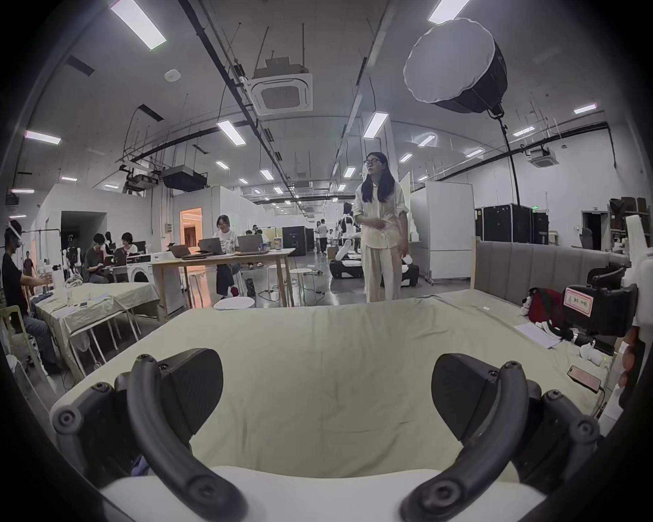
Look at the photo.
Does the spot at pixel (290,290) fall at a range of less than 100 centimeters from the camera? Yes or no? no
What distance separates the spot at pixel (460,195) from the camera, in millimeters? Its depth is about 2766 millimeters.
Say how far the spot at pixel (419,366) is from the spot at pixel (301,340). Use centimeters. Roughly 44.5 centimeters.
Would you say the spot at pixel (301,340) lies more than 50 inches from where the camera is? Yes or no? no
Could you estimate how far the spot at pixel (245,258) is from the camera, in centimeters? Depth: 177.4 centimeters.
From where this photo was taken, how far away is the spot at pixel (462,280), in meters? The depth is 2.968 meters.
